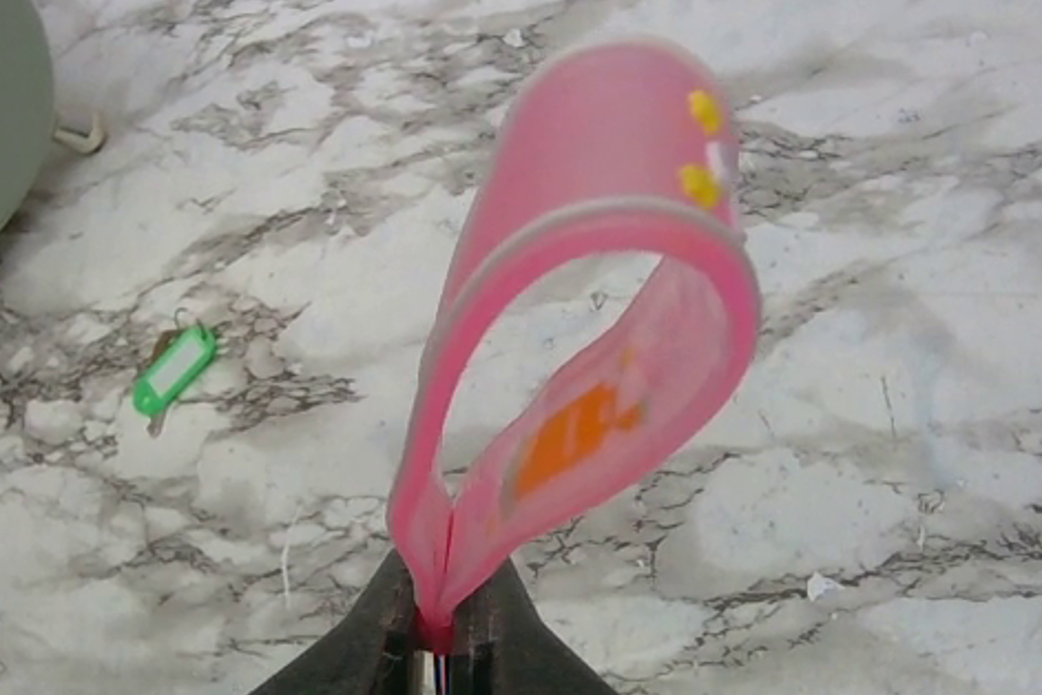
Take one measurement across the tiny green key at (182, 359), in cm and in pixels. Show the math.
Actual span: about 5.0 cm
Edge pixels: (137, 409), (211, 330)
Span in pixels = sqrt((211 - 137)^2 + (409 - 330)^2) = 108 px
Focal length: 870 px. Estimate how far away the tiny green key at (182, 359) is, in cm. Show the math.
Depth = focal length * actual span / span in pixels = 870 * 5.0 / 108 = 40.3 cm
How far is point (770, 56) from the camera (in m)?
0.35
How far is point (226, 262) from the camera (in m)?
0.41
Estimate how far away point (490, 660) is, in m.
0.09
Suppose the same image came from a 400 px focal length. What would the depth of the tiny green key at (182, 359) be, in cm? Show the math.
Depth = focal length * actual span / span in pixels = 400 * 5.0 / 108 = 18.5 cm
